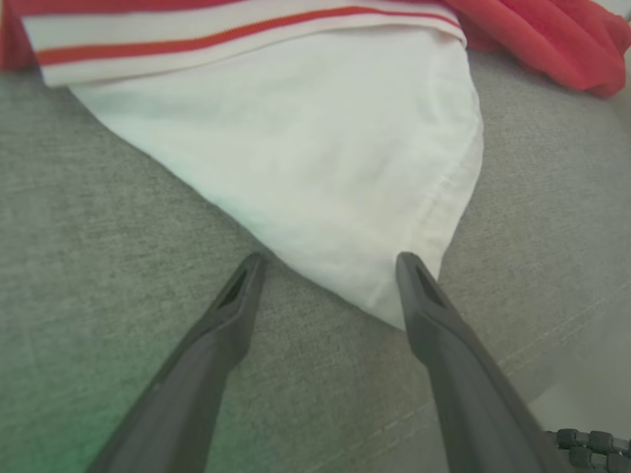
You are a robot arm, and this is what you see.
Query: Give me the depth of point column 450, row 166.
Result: 14.7cm
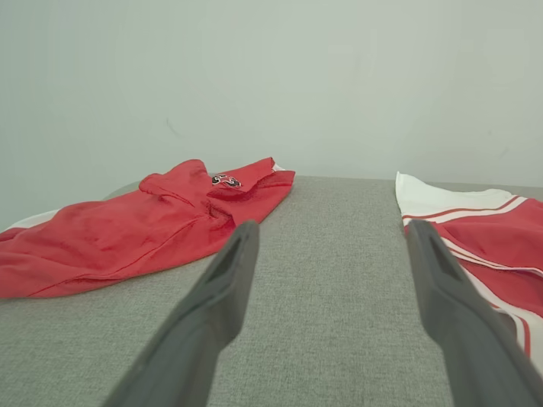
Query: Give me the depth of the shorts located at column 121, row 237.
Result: 34.9cm
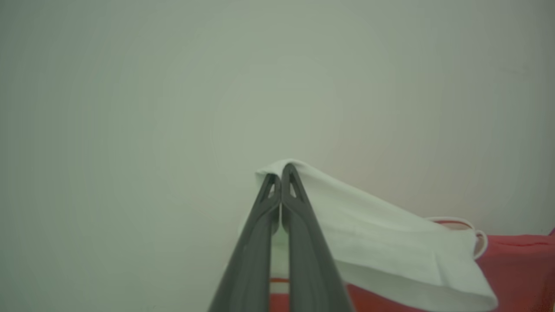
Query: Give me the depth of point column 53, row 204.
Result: 17.9cm
